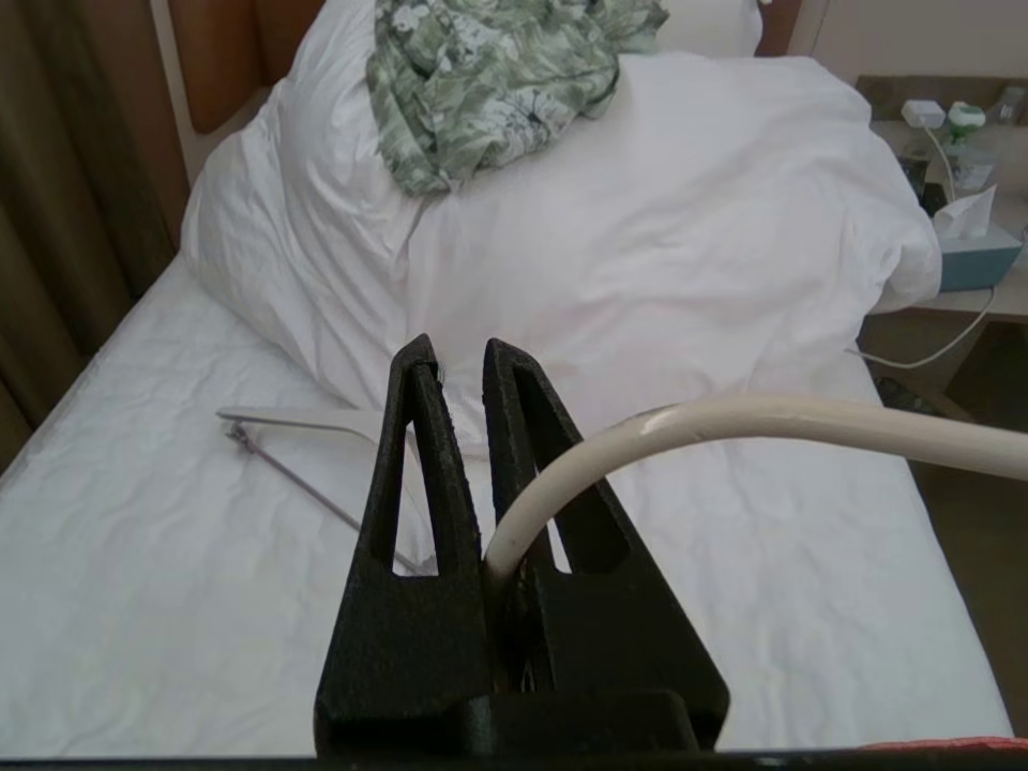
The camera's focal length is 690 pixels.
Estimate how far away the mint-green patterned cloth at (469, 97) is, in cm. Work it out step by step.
True size ≈ 29.4 cm
Edge pixels: (371, 97), (610, 97)
Size in the image = 610 − 371 = 239 px
Depth = focal length × true size ÷ size in the image = 690 × 29.4 ÷ 239 = 84.9 cm
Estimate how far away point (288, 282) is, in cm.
101.4
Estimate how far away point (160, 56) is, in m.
1.241
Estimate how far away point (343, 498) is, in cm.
88.9
